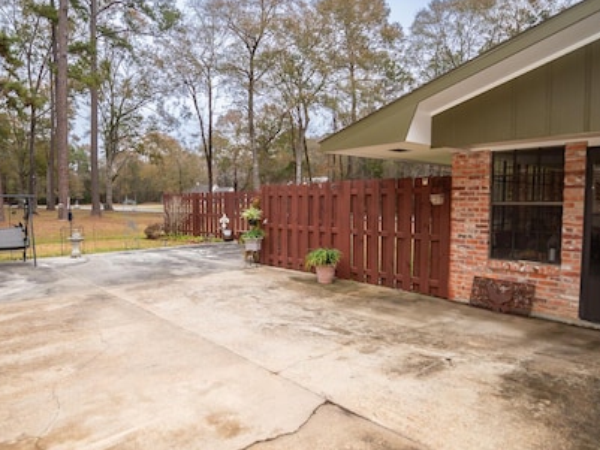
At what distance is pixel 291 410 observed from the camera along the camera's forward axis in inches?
108

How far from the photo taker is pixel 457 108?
5.32 meters

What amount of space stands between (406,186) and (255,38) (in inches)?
647

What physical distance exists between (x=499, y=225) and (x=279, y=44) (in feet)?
58.2

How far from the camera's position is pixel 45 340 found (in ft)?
12.4

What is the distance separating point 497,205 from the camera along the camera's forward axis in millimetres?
5644

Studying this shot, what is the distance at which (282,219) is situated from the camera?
8339 millimetres

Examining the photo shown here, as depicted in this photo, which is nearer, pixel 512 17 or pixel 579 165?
pixel 579 165

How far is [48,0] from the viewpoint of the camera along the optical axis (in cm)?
1980

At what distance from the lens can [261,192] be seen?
8.75m

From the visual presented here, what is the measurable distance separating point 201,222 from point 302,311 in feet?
30.9

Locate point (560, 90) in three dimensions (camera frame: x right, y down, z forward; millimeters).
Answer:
(2698, -1434, 4724)

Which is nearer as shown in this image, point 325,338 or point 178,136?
point 325,338

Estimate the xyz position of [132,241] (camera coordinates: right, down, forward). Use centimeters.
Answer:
(-565, 55, 1272)

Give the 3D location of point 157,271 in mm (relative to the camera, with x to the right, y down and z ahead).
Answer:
(-2835, 915, 7582)

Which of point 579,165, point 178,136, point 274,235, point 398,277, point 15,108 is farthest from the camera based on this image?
point 178,136

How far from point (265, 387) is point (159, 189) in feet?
179

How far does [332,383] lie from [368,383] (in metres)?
0.28

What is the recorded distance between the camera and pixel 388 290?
21.4ft

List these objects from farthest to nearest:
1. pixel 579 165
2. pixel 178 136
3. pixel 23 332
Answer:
pixel 178 136
pixel 579 165
pixel 23 332

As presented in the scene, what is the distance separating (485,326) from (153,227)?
11756 millimetres

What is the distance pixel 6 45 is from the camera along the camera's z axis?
12864 millimetres

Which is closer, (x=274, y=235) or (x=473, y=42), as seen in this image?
(x=274, y=235)
